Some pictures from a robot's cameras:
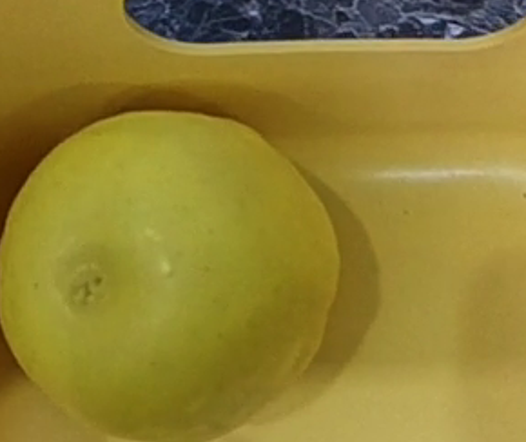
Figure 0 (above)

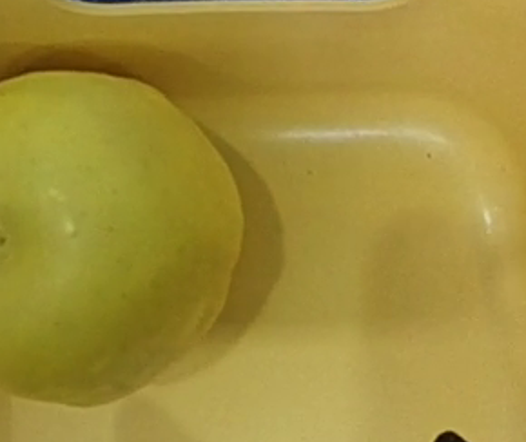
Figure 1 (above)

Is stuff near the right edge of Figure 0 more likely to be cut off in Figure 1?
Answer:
no
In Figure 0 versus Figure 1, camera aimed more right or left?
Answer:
left
